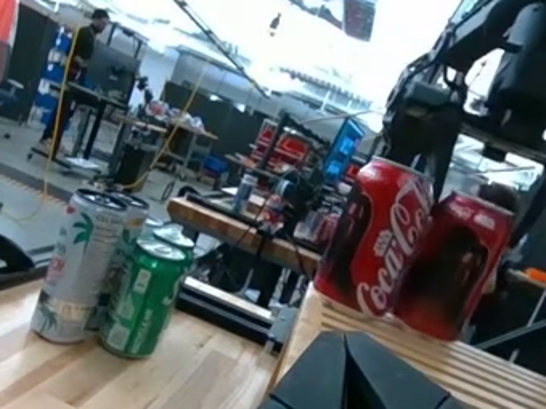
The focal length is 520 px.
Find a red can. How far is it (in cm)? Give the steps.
Position in the image: (386, 212)
Endpoints: (347, 306), (406, 167)
Size in the image = sqrt((406 - 347)^2 + (306 - 167)^2) = 151 px
True size: about 12.4 cm
Distance from the camera = focal length * true size / size in the image = 520 * 12.4 / 151 = 42.7 cm
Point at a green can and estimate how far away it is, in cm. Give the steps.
Position in the image: (140, 308)
Endpoints: (121, 354), (167, 245)
Size in the image = sqrt((167 - 121)^2 + (354 - 245)^2) = 118 px
True size: about 13.1 cm
Distance from the camera = focal length * true size / size in the image = 520 * 13.1 / 118 = 57.7 cm
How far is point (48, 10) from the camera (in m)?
5.141
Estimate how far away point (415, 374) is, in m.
0.082
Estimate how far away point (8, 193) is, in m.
4.459
